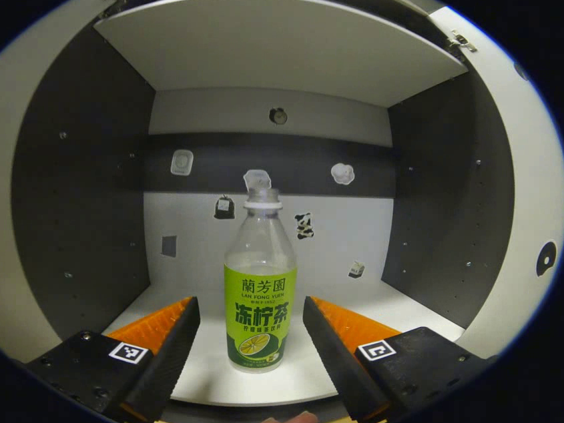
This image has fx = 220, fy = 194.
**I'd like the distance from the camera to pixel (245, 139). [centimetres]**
33.3 centimetres.

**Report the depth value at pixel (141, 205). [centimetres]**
30.2 centimetres.

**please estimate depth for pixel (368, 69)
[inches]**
9.7 inches.

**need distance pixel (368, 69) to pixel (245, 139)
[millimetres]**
251 millimetres.

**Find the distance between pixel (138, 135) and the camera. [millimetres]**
265 millimetres.

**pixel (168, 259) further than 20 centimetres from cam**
Yes.

